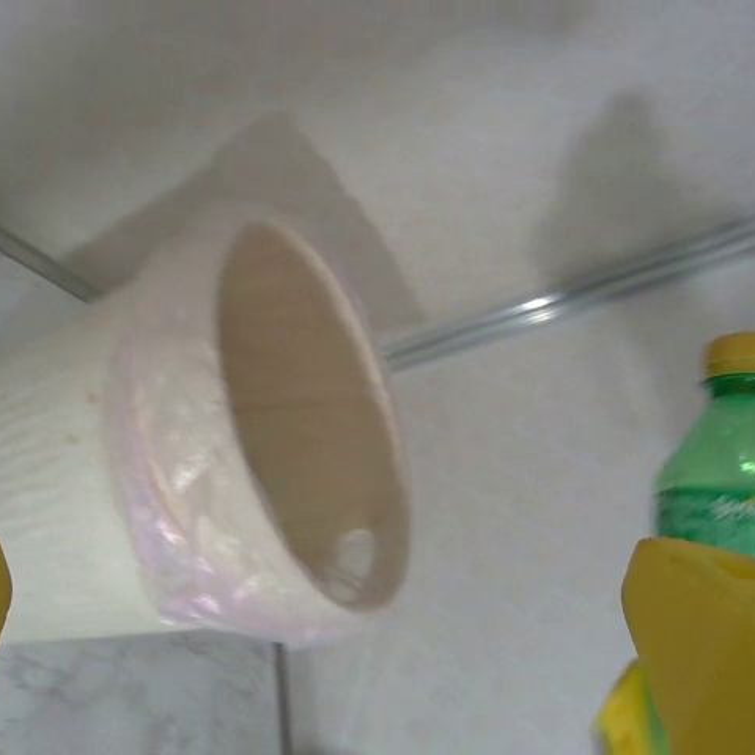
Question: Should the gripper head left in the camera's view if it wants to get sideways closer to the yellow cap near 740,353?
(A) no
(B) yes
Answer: A

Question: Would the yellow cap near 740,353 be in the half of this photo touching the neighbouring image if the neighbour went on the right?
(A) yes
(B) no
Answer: A

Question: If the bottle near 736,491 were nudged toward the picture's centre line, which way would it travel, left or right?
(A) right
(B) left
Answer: B

